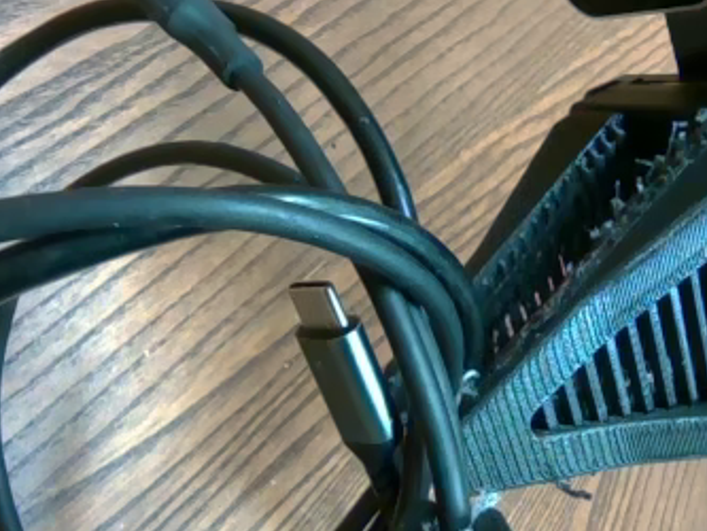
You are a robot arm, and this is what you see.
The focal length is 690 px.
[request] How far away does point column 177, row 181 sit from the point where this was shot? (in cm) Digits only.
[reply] 23.4
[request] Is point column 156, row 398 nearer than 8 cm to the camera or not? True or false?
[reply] False
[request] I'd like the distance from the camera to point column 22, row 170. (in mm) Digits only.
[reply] 207
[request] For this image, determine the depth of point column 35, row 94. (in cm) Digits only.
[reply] 21.6
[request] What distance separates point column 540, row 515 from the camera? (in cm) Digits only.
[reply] 29.1
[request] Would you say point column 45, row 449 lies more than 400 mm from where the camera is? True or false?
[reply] False
